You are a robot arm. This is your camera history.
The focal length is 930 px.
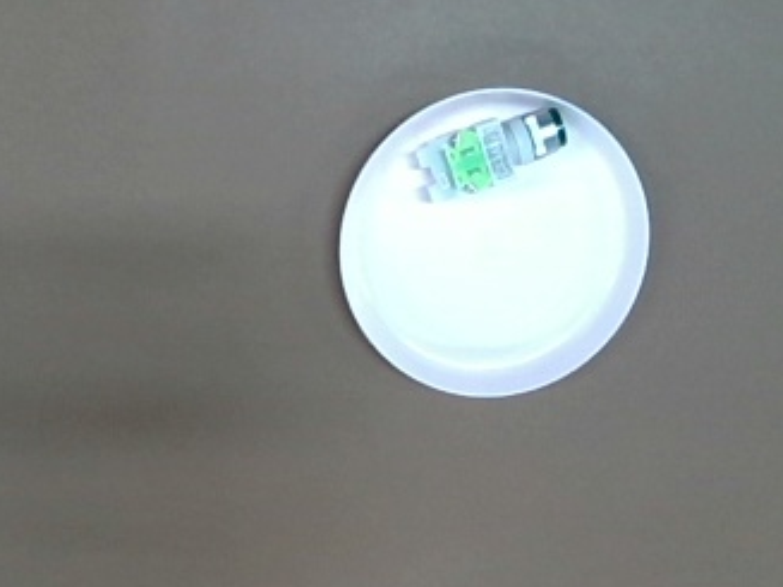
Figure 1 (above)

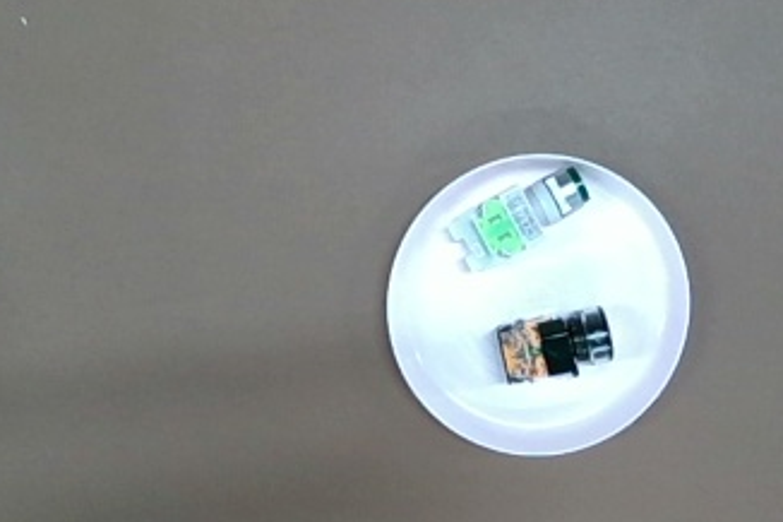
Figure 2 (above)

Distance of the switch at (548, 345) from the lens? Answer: approximately 55.7 centimeters
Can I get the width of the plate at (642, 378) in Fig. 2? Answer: approximately 18.7 centimeters
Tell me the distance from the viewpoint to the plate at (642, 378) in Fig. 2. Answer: approximately 58.2 centimeters
